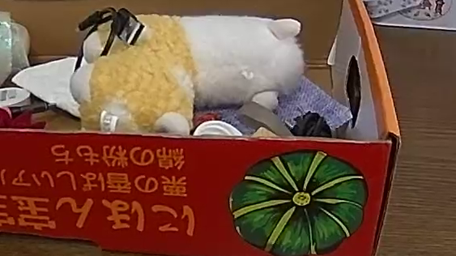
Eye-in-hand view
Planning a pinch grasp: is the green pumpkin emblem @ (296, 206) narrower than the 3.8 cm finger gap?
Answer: no
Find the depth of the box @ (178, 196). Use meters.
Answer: The box @ (178, 196) sits about 0.260 m away.
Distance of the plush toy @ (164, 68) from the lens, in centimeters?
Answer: Estimated at 28.0 cm.
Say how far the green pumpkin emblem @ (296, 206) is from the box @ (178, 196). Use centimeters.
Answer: About 5.1 cm apart.
